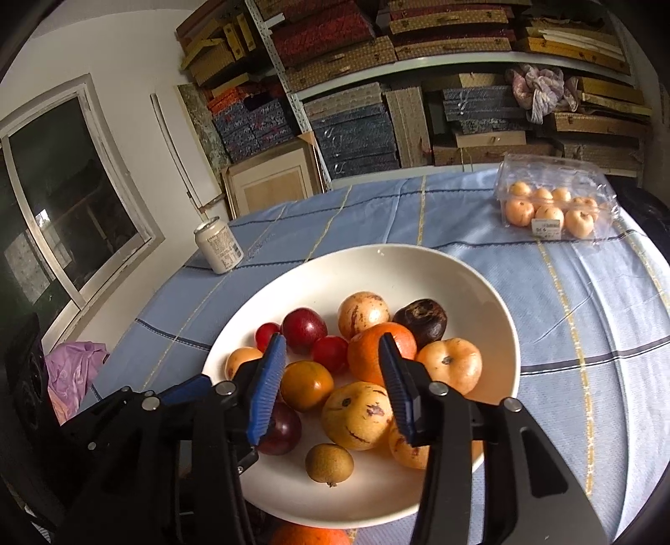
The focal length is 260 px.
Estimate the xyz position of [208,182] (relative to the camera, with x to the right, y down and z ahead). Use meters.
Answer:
(-0.758, -0.577, 1.390)

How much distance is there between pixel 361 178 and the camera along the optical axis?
1.259 m

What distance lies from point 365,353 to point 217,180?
1626mm

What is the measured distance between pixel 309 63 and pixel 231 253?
1064mm

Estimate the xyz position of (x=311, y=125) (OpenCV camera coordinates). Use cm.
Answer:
(-9.9, -76.9, 116.1)

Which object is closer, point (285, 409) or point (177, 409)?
point (177, 409)

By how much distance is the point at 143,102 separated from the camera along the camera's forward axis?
0.905 metres

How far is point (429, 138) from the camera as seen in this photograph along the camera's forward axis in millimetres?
1030

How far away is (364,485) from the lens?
0.116 meters

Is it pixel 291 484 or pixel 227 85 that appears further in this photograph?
pixel 227 85

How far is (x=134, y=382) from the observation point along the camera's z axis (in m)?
0.272

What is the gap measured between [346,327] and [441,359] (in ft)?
0.263

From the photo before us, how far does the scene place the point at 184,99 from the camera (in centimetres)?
110.8

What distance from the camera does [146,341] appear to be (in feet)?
1.105

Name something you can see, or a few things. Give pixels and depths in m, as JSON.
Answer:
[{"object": "orange-yellow fruit", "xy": [306, 385], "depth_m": 0.158}, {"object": "deeper orange fruit", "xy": [364, 354], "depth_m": 0.154}]

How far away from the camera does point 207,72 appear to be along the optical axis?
106.3cm

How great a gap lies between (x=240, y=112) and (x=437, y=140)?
1127 mm

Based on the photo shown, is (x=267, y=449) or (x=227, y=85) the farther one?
(x=227, y=85)
